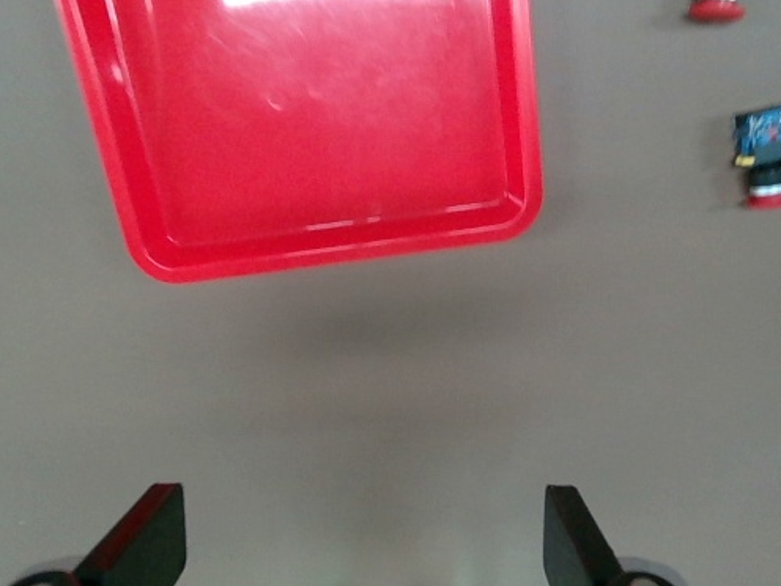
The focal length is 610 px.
Test item: indicate whether the red tray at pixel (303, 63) is located left or right of the gripper.
A: right
B: left
B
Estimate how much forward motion is left before the fingertips draw level with the red tray.
A: 1228 mm
B: 319 mm
C: 626 mm
D: 163 mm
B
In the wrist image, what vertical offset does the red tray have from the end effector's pointing axis?
A: up by 191 mm
B: down by 191 mm
A
